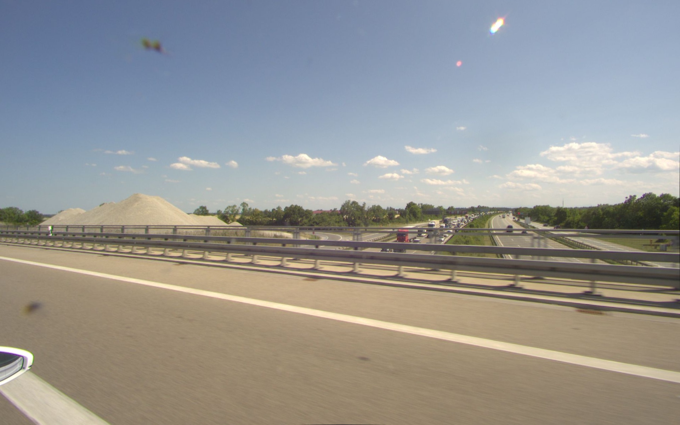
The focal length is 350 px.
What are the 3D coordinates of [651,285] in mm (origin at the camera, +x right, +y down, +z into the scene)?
(5333, 1103, 5961)

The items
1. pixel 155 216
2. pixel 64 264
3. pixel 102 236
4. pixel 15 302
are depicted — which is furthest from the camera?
pixel 155 216

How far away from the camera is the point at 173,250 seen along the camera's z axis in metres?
15.7

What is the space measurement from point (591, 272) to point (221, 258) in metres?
11.1

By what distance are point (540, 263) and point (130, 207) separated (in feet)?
282

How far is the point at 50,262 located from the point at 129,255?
8.56 ft

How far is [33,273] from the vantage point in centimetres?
1007

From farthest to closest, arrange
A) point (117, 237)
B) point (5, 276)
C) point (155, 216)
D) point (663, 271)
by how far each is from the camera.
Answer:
point (155, 216) > point (117, 237) > point (5, 276) > point (663, 271)

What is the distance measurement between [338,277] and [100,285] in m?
5.69

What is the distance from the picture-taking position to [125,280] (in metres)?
9.00

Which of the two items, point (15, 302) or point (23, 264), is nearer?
point (15, 302)

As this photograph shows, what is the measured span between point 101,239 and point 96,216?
7647 cm

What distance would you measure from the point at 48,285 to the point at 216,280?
12.3 feet

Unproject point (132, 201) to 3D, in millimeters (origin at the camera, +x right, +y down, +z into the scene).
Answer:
(-47054, -3847, 78847)

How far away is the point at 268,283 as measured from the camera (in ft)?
27.8

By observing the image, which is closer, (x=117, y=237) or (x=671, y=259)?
(x=671, y=259)

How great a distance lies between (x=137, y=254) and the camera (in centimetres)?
1480

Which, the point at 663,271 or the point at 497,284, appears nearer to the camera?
the point at 663,271

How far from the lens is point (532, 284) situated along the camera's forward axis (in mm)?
7614

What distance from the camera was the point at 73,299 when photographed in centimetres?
675

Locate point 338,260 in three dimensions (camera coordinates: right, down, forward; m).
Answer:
(-0.06, 1.09, 9.50)

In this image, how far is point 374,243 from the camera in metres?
9.16

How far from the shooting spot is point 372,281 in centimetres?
840
